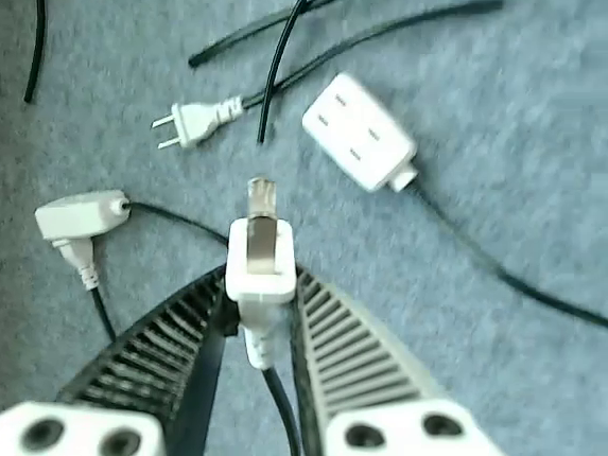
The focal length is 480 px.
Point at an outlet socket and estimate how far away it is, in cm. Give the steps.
Pixel: (359, 130)
Endpoints: (321, 93), (407, 185)
Apparent size = √((407 - 321)² + (185 - 93)²) = 126 px
Real size ≈ 5.9 cm
Distance from the camera = focal length × real size / apparent size = 480 × 5.9 / 126 = 22.5 cm
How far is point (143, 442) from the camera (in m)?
0.07
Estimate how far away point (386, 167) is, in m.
0.22
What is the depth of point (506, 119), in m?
0.21
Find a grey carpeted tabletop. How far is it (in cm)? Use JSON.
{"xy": [523, 143], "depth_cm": 20.8}
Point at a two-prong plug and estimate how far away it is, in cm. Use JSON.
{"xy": [260, 244], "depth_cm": 11.9}
